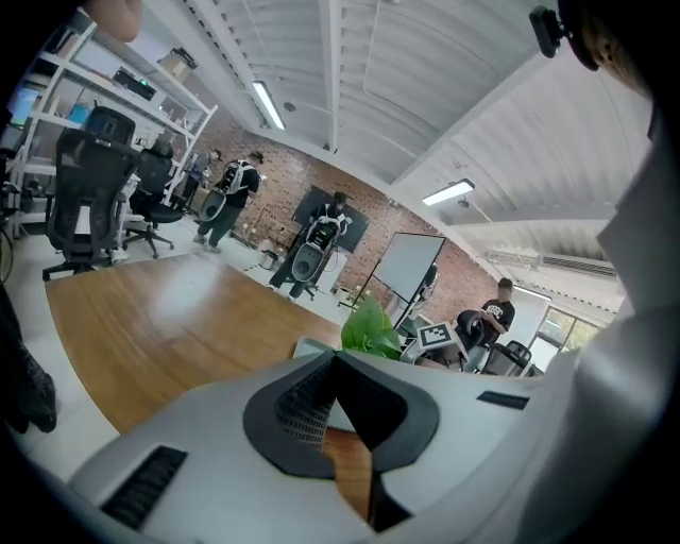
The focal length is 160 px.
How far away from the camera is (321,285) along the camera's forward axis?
3.19m

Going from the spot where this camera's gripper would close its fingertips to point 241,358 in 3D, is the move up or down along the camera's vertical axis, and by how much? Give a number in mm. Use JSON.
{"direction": "down", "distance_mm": 139}

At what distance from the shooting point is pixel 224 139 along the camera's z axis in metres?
2.95

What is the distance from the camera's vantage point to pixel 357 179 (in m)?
3.31

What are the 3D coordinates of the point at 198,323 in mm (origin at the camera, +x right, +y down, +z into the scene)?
(-320, 125, 293)

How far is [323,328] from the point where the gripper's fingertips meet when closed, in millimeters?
512

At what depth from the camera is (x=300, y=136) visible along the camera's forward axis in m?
3.09

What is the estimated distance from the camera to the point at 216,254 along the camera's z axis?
7.390 feet

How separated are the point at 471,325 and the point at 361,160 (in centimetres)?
373.8

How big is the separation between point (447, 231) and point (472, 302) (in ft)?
7.25

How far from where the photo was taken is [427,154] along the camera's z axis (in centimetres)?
181.7

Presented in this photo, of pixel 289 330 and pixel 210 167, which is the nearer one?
pixel 289 330

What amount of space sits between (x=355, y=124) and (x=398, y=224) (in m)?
2.26

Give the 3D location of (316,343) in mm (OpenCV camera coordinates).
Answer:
(-63, 230, 469)

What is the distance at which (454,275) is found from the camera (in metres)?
3.65

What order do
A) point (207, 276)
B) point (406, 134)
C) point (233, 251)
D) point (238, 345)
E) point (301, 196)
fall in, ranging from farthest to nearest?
point (301, 196), point (233, 251), point (406, 134), point (207, 276), point (238, 345)

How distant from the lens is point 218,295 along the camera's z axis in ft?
1.38

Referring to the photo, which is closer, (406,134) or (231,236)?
(406,134)

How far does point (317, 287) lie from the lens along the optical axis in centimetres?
317.3

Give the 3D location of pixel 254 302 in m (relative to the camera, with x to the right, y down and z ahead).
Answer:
(-0.278, 0.111, 0.504)

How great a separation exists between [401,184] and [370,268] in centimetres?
208.2

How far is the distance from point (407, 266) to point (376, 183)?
2261mm

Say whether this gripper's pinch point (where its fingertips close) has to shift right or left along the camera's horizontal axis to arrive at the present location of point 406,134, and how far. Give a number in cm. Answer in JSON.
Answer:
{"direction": "right", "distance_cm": 103.3}

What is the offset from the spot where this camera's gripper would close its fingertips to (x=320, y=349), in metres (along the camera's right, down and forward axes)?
(-0.058, 0.194, 0.357)

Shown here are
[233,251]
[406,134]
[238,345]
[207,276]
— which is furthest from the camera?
[233,251]

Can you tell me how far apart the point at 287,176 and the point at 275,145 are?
936mm

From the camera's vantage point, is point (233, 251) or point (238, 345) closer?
point (238, 345)
